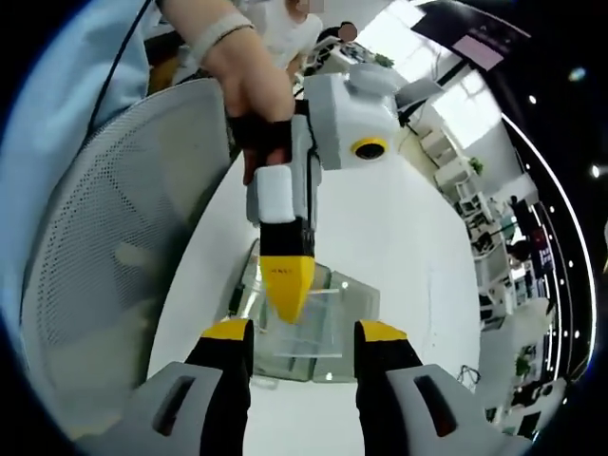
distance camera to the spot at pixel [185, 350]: 18.5 centimetres
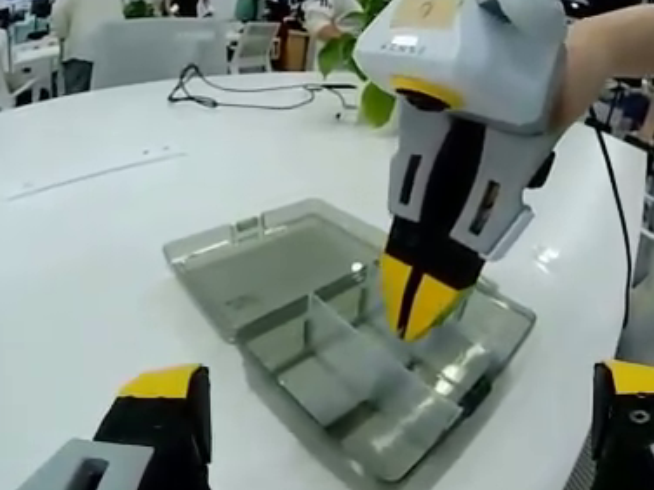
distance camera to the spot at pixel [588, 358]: 24.0 centimetres
